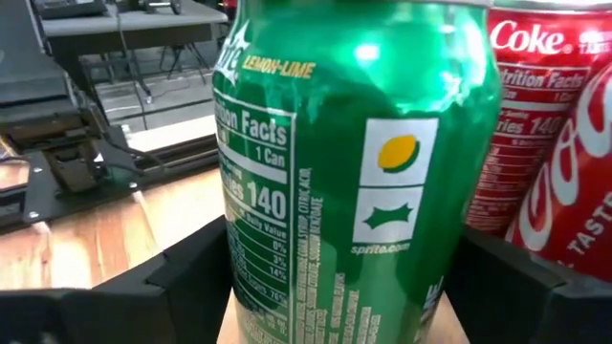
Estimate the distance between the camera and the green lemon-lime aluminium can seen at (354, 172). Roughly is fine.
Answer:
6 cm
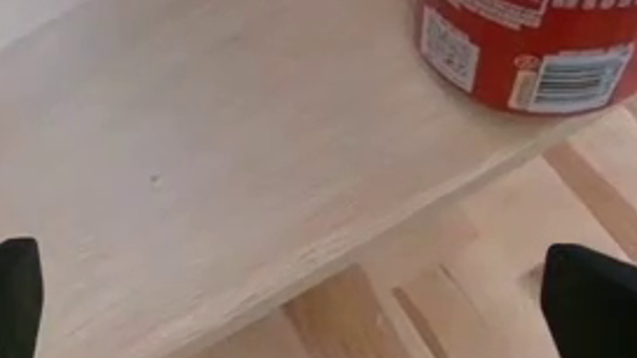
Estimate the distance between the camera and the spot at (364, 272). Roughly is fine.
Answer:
33 cm
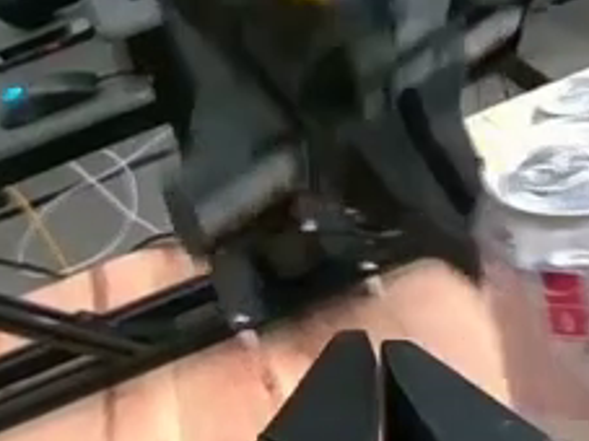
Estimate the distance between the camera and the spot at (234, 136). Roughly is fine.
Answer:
32 cm
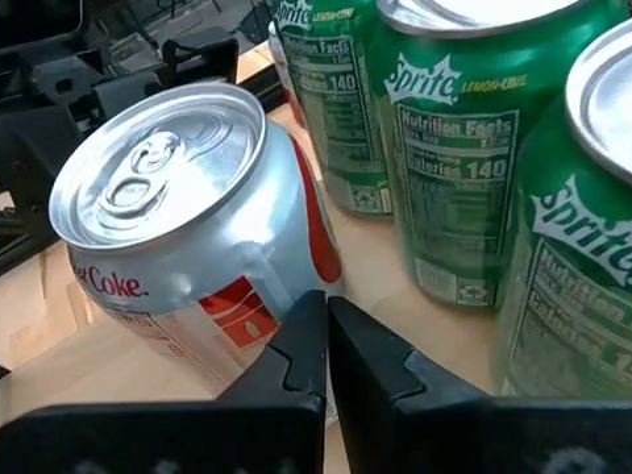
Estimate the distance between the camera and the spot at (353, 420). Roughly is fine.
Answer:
8 cm
